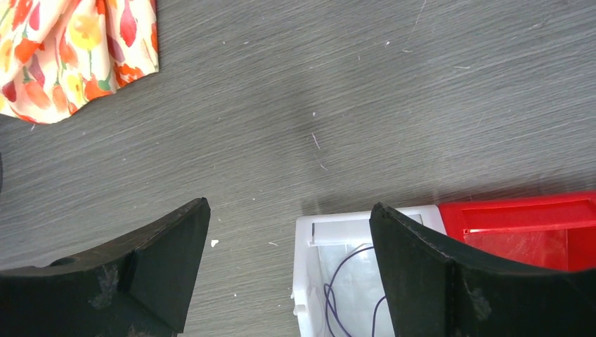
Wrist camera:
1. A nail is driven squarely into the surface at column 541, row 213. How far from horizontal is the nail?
About 44°
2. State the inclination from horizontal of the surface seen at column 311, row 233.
About 48°
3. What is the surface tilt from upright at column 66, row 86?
About 64°
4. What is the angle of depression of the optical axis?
About 77°
